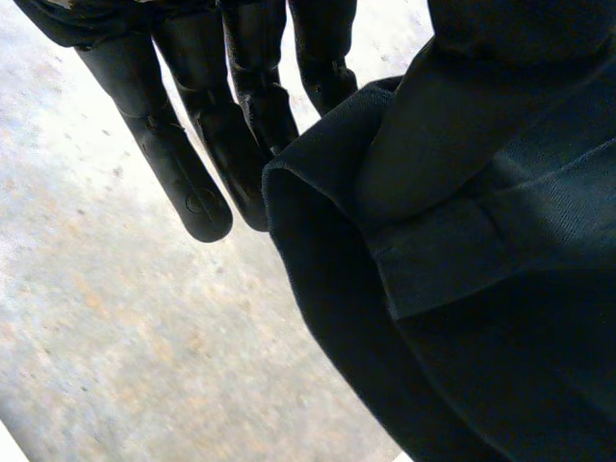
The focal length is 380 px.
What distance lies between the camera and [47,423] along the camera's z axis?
64.5 centimetres

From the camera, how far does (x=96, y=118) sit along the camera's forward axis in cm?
76.1

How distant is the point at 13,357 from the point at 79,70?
572mm

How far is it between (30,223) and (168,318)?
31.7cm

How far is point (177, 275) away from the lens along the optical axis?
722mm

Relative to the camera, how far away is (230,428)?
681mm

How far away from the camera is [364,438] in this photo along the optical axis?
2.320ft

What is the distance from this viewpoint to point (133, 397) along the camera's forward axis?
0.670m

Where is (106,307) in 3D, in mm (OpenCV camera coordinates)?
(-374, 136, 694)

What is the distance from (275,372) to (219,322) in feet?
0.460

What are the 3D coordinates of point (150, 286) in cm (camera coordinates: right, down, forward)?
(-29.9, 9.9, 71.2)

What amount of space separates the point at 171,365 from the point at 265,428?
207 millimetres

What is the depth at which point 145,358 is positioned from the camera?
686 mm

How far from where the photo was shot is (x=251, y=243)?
75.4 cm

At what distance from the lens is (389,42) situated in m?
0.893

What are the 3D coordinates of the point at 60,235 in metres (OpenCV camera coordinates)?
(-0.470, 0.002, 0.708)

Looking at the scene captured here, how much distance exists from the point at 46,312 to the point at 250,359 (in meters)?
0.379

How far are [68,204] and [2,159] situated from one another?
15.5cm
